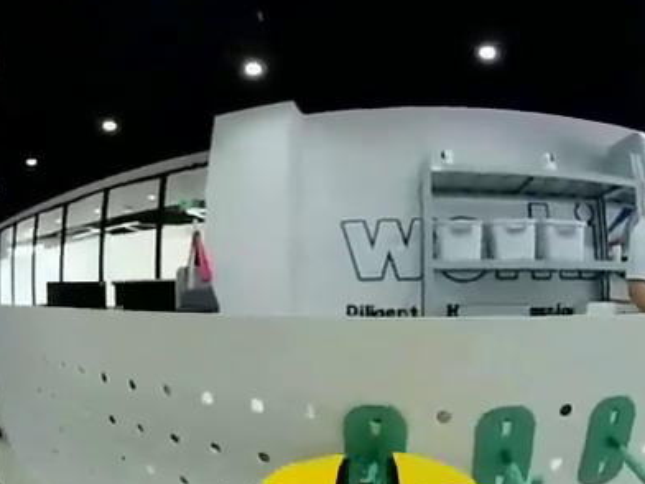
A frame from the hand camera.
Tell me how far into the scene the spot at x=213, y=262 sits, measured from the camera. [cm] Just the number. 261.5
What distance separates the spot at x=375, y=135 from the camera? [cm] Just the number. 270.0
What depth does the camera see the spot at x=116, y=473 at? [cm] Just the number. 15.7
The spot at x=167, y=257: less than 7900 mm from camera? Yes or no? Yes.
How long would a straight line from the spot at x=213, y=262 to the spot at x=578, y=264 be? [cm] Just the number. 255.3
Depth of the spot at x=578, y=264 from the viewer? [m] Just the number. 1.683
